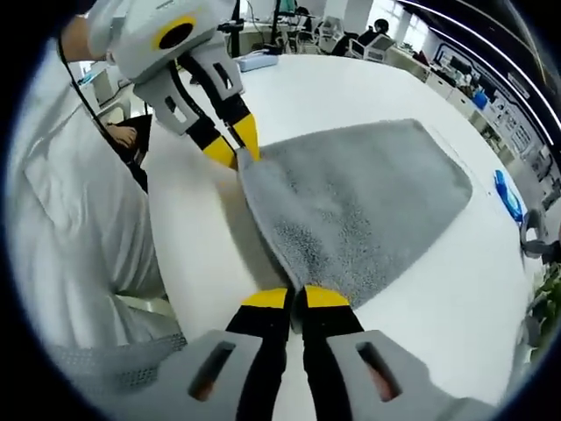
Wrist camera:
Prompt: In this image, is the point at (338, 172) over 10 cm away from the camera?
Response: yep

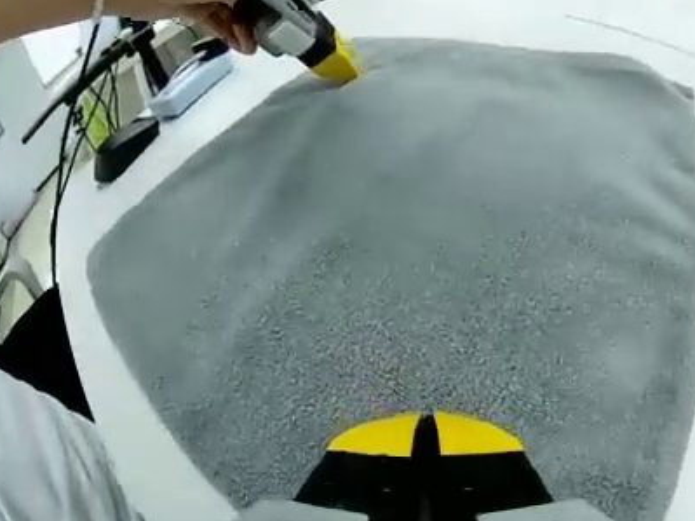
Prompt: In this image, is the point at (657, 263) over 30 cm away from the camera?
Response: nope

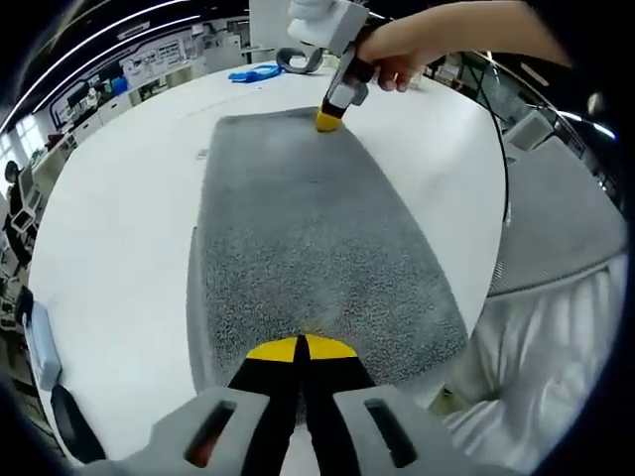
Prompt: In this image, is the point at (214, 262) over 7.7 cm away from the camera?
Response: yep

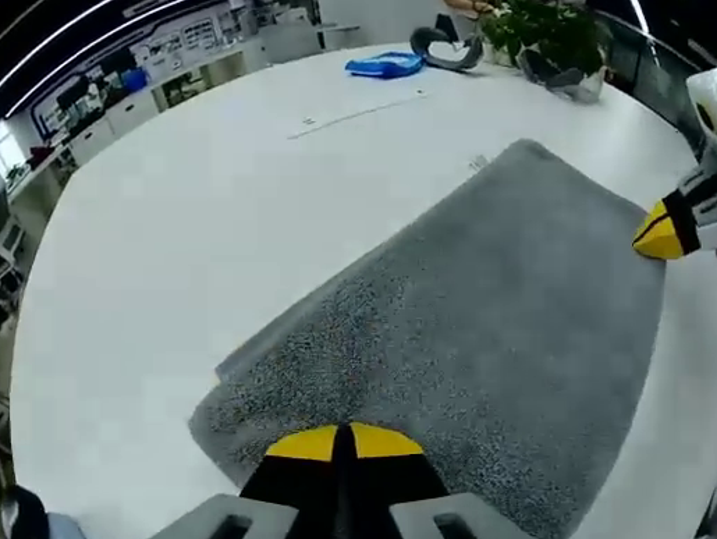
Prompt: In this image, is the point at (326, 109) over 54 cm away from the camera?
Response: nope

